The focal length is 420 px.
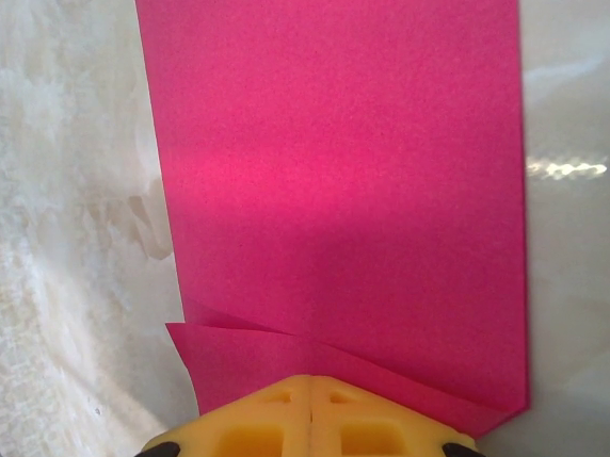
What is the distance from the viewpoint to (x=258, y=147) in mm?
93

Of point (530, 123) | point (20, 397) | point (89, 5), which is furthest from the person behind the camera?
point (20, 397)

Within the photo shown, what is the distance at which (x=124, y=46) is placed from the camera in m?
0.13

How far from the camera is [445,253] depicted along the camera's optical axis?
0.221 ft

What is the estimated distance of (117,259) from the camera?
0.15 meters

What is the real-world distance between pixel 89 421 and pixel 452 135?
8.80 inches

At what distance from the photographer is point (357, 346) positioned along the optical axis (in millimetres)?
83

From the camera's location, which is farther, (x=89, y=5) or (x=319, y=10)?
(x=89, y=5)

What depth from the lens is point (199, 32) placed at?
10.1 centimetres

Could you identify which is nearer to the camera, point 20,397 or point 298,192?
point 298,192

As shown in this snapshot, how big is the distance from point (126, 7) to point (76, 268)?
11.3 centimetres

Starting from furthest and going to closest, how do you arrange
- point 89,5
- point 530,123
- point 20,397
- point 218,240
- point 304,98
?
point 20,397
point 89,5
point 218,240
point 304,98
point 530,123

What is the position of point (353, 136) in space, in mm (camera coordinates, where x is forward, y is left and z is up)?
(76, -9, 17)

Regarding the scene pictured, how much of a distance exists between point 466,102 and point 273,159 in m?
0.04

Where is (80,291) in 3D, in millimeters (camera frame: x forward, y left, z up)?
(185, 99, -28)

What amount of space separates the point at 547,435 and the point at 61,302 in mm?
213

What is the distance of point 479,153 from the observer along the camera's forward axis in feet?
0.20

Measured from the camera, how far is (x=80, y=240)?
175 mm

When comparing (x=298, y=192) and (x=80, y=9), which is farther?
(x=80, y=9)

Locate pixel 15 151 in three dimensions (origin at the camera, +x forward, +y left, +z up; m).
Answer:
(0.215, 0.148, 0.039)

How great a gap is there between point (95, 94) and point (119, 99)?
18mm

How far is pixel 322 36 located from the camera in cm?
7.7

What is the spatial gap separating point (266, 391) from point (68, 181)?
0.14 m
